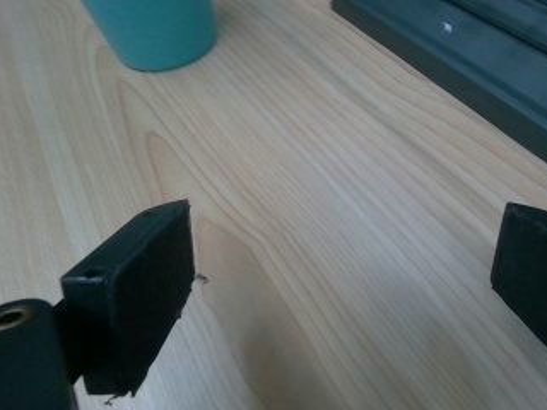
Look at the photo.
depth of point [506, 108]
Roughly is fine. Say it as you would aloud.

One hundred forty-nine millimetres.

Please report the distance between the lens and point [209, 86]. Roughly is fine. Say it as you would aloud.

One hundred ninety-seven millimetres.

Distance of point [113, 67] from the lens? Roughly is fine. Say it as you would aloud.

Two hundred sixteen millimetres.

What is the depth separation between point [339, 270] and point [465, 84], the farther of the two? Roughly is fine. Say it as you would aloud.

Thirty-three millimetres.

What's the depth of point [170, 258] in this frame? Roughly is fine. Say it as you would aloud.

Eighty millimetres.

